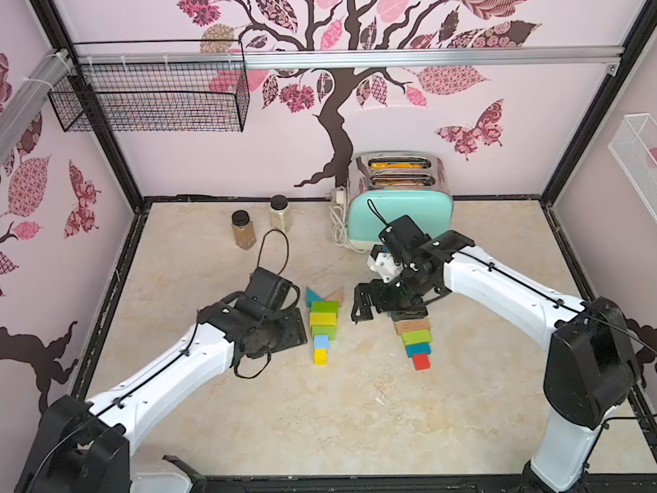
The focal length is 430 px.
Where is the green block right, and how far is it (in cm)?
(408, 337), 96.0 cm
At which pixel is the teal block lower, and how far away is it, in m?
(413, 349), 0.943 m
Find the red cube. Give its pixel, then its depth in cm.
(421, 362), 92.7 cm
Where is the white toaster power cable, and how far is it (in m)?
(340, 230), 1.081 m
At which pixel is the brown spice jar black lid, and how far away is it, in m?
(246, 239), 1.096 m
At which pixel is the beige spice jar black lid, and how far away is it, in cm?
(280, 209), 109.6 cm
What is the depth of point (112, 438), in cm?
41.7
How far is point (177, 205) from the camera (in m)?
1.23
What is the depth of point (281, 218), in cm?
111.2
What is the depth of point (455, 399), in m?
0.88
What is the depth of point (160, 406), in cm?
48.0
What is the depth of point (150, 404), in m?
0.46
